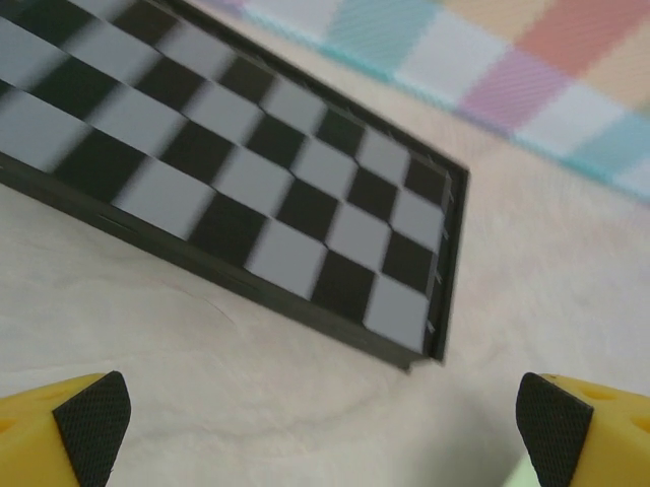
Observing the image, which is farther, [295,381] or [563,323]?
[563,323]

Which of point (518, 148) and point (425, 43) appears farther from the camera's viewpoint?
point (518, 148)

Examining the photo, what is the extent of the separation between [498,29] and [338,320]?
1.114ft

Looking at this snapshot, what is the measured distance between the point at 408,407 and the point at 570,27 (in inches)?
15.15

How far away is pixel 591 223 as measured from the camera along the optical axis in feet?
1.531

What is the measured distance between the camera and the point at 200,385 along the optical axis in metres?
0.233

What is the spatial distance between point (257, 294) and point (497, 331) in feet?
0.702

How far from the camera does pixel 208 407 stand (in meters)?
0.230

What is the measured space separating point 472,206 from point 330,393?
241 mm

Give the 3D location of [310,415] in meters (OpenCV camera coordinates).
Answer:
(-0.006, 0.108, 0.251)

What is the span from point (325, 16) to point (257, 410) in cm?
36.9

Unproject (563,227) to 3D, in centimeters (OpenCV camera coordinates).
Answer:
(27.2, -1.9, 44.2)

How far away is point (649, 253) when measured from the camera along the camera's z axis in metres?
0.489

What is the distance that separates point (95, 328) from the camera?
225mm

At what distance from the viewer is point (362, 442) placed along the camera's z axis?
256mm

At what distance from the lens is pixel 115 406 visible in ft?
0.295

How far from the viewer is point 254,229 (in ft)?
0.803

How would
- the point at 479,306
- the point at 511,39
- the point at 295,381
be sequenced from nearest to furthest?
the point at 295,381 → the point at 479,306 → the point at 511,39

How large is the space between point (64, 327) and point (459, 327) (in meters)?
0.278

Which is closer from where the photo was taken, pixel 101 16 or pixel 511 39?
pixel 101 16

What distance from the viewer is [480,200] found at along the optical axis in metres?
0.405

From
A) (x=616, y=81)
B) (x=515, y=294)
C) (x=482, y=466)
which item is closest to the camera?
(x=482, y=466)

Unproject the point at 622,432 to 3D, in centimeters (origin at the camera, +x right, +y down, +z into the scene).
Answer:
(4.6, 2.9, 6.1)
